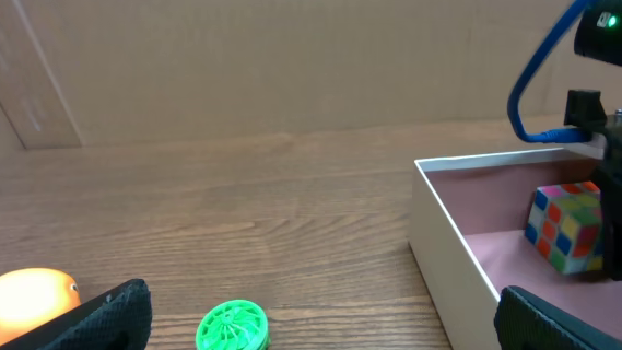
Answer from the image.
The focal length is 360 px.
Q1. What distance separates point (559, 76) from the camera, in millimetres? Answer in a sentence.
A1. The distance from the camera to point (559, 76) is 556 millimetres.

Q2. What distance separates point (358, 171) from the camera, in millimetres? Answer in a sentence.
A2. The distance from the camera to point (358, 171) is 477 millimetres.

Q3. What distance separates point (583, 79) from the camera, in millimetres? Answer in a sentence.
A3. The distance from the camera to point (583, 79) is 559 millimetres.

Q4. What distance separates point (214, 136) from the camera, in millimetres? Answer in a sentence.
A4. The distance from the camera to point (214, 136) is 610 millimetres.

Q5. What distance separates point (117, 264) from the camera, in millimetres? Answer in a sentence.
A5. The distance from the camera to point (117, 264) is 359 millimetres.

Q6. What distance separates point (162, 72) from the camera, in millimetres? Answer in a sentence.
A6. The distance from the camera to point (162, 72) is 555 millimetres.

